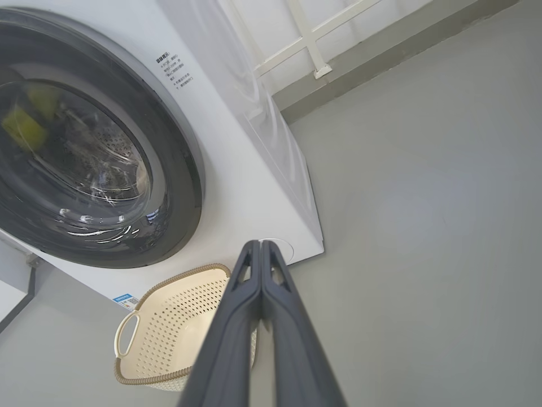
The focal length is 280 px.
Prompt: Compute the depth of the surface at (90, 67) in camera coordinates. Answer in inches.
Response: roughly 12.1in

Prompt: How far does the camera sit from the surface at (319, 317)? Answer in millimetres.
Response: roughly 508mm

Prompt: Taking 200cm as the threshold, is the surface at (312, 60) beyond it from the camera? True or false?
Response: false

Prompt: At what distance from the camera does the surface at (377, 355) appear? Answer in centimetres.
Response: roughly 41.8cm

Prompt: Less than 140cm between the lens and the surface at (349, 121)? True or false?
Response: true

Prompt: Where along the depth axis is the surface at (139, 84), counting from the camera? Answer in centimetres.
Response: roughly 32.1cm

